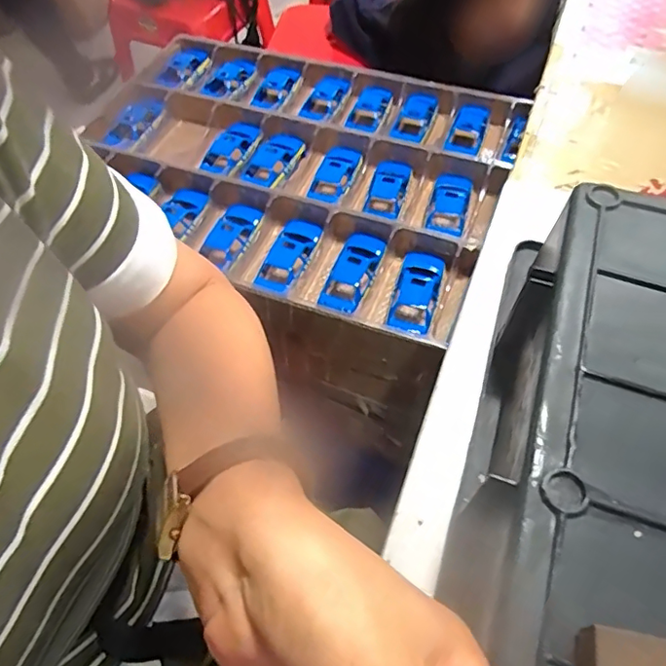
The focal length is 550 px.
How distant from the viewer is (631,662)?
0.189m

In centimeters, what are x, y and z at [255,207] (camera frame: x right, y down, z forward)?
(-10.1, -16.3, 71.1)

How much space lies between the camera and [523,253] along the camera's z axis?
0.420 metres

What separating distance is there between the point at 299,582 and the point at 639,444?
0.574 ft

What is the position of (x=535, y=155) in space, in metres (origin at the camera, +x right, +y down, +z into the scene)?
(0.185, -0.163, 0.501)

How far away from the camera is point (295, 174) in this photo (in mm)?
763

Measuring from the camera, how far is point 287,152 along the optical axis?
0.767 metres

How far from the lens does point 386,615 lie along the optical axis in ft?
0.529

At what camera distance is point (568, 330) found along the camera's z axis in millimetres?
284

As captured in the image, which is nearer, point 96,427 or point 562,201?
point 96,427

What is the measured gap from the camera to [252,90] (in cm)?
89.6

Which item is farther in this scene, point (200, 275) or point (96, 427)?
point (200, 275)

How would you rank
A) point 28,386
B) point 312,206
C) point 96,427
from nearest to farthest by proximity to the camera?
point 28,386 < point 96,427 < point 312,206

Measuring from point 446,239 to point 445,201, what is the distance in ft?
0.276

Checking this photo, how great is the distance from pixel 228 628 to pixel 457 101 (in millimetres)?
812

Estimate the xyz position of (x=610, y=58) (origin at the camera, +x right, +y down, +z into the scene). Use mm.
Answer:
(299, -296, 590)

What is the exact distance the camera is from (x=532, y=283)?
1.036 ft

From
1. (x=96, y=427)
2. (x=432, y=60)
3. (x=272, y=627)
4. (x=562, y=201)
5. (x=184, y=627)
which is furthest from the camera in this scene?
(x=432, y=60)

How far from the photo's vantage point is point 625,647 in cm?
19.1

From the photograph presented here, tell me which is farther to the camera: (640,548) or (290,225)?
(290,225)

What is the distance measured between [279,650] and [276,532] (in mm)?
32

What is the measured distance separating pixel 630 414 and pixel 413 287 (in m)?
0.369

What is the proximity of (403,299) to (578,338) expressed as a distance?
33.5 cm
